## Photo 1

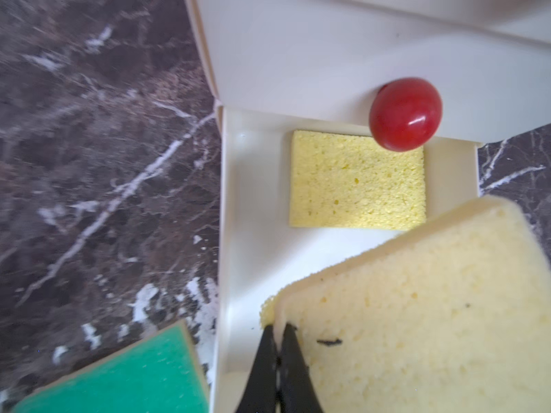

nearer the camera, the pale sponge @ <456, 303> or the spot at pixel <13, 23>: pale sponge @ <456, 303>
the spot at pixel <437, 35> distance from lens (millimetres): 80
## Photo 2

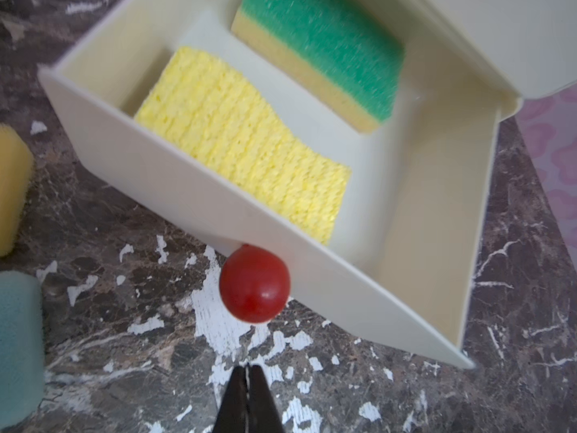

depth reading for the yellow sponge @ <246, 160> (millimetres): 134
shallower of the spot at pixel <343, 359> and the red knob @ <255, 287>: red knob @ <255, 287>
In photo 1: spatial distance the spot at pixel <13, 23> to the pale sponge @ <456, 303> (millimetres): 367
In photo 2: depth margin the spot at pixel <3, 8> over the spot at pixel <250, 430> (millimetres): 110
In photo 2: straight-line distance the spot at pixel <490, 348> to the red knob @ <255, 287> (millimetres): 379
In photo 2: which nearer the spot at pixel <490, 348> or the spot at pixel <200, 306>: spot at pixel <200, 306>
